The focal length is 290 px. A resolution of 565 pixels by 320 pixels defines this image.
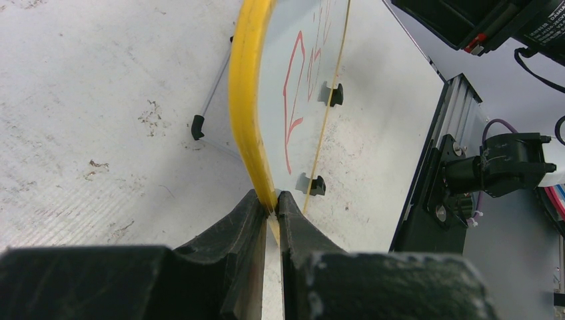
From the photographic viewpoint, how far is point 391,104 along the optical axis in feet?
1.675

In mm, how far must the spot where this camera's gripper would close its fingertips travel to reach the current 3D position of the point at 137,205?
165

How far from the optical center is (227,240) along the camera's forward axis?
3.22 inches

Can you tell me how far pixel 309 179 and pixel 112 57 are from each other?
0.820ft

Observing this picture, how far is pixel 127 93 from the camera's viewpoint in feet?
0.899

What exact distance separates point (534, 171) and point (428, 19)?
288 mm

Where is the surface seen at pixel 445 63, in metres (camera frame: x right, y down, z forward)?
(0.390, -0.238, 0.676)

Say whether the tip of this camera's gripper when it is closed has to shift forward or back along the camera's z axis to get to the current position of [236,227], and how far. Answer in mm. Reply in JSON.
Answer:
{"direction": "back", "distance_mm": 57}

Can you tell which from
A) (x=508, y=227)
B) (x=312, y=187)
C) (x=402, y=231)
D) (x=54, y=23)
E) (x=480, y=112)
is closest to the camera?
(x=54, y=23)

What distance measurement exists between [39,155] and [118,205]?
0.071 m

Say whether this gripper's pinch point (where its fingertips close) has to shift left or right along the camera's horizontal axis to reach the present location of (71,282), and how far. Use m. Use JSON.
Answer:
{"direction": "left", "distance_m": 0.018}

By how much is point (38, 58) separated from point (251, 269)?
0.912 feet

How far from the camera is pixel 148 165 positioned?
0.270m

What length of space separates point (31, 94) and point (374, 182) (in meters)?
0.411

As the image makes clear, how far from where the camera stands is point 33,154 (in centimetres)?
22.6

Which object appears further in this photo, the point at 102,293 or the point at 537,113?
the point at 537,113

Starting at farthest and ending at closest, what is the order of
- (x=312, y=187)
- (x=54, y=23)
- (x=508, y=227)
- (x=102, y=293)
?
(x=508, y=227) → (x=312, y=187) → (x=54, y=23) → (x=102, y=293)

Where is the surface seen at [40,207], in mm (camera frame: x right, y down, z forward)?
(-187, 34, 221)

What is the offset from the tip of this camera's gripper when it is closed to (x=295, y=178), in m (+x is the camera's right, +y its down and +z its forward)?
(0.022, 0.001, 0.196)

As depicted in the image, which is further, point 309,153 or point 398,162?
point 398,162

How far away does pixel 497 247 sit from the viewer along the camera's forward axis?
59.4cm

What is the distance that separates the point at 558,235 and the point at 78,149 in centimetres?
112.2

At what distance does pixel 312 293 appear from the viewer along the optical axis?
0.030 m

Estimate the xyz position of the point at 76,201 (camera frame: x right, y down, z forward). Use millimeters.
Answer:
(-168, 31, 234)

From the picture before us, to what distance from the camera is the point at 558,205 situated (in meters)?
0.739

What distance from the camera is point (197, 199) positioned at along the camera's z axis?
0.943 feet

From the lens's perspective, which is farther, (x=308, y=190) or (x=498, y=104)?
(x=498, y=104)
